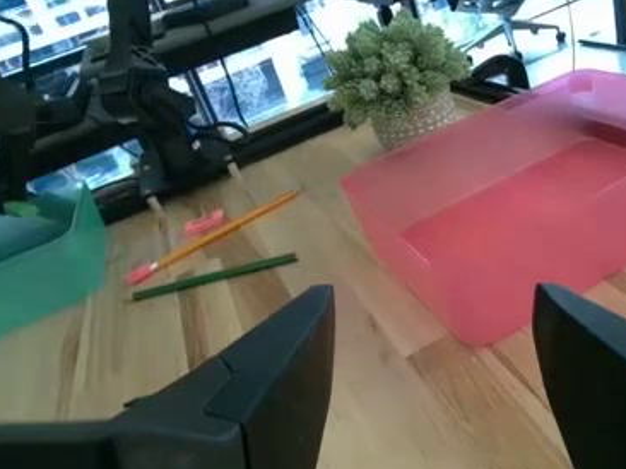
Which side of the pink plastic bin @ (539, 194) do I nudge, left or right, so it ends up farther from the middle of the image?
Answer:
left
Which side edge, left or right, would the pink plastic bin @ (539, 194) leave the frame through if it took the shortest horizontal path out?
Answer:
right
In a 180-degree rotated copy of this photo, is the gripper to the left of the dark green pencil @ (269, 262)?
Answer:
yes
